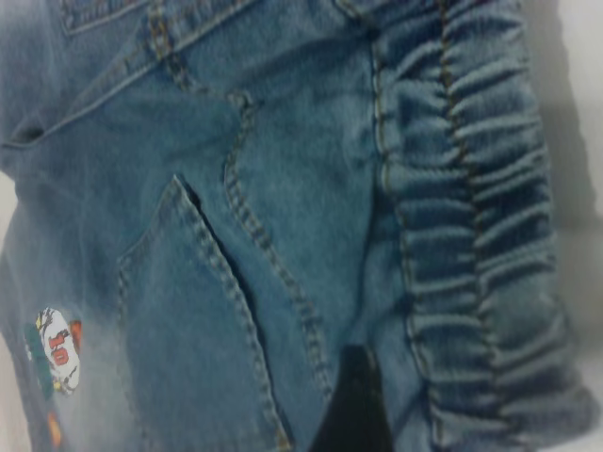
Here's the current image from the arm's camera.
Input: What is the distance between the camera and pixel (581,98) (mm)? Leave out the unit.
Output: 122
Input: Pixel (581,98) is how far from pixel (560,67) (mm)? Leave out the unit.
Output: 8
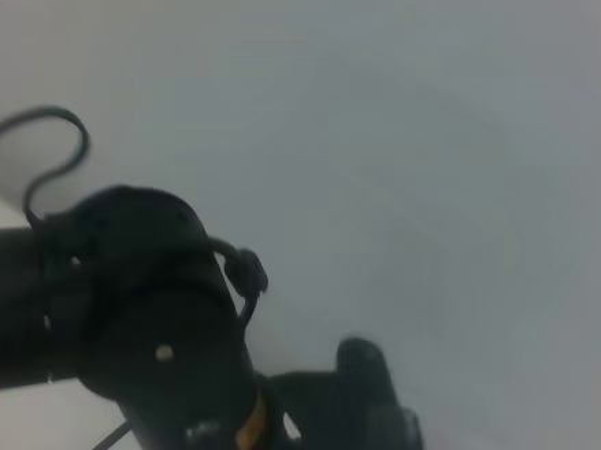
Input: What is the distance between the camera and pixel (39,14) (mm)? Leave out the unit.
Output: 821
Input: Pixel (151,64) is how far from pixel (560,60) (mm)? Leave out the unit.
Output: 390
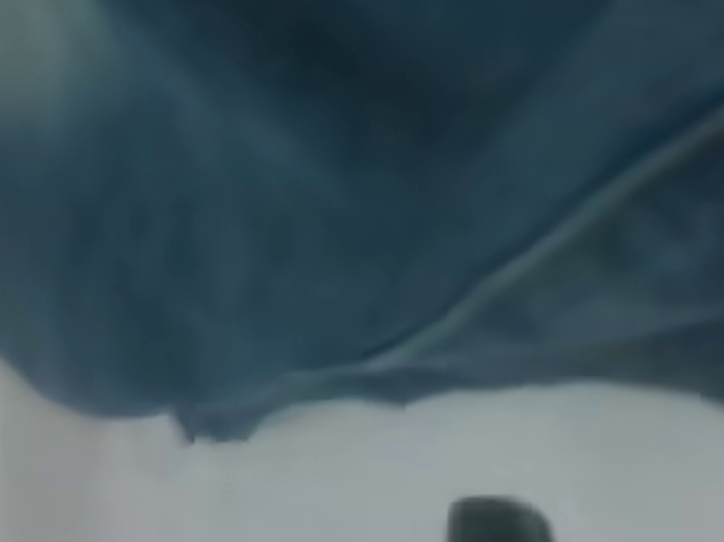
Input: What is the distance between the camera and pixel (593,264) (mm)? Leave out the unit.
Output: 199
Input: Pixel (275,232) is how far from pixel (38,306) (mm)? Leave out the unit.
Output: 128
